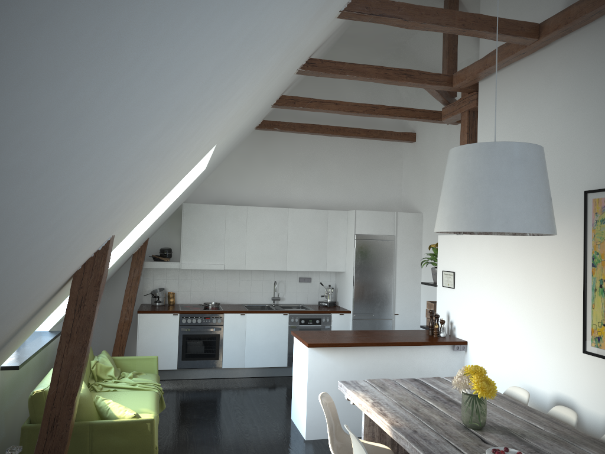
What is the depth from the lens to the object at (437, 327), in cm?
556.9
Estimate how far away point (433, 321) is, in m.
5.623
